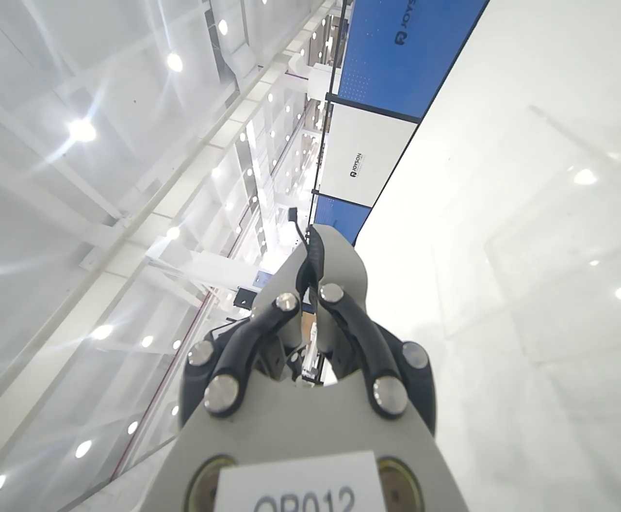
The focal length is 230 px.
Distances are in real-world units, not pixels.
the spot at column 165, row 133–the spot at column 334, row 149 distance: 488 cm.
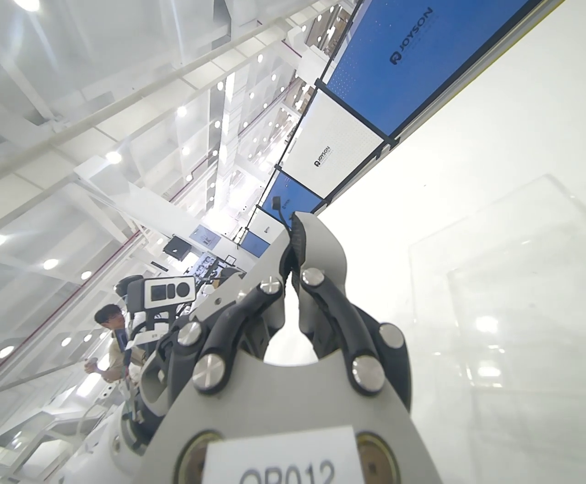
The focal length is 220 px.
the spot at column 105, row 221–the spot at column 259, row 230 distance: 473 cm.
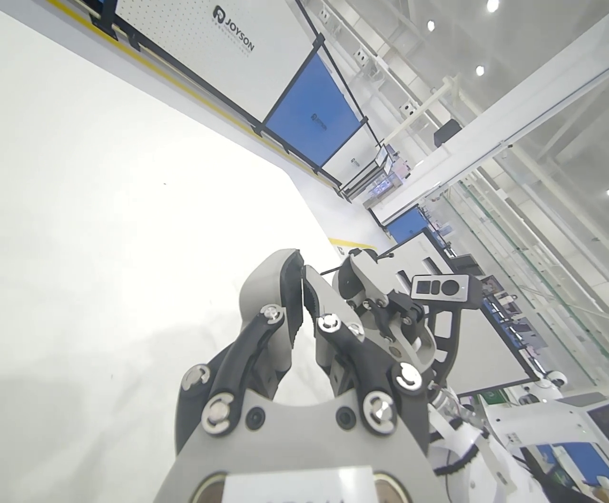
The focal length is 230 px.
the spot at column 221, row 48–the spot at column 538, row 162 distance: 508 cm.
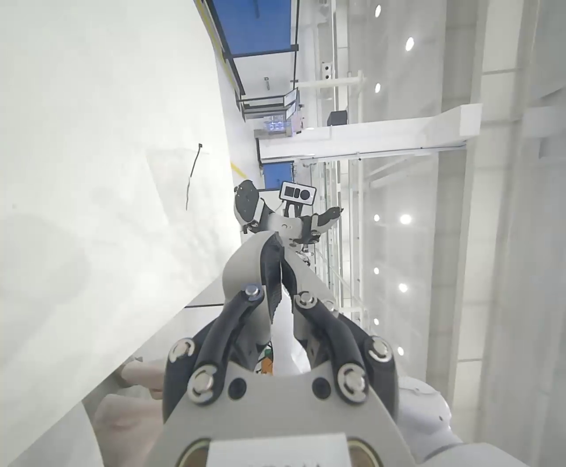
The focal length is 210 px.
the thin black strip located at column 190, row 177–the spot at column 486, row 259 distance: 374 cm.
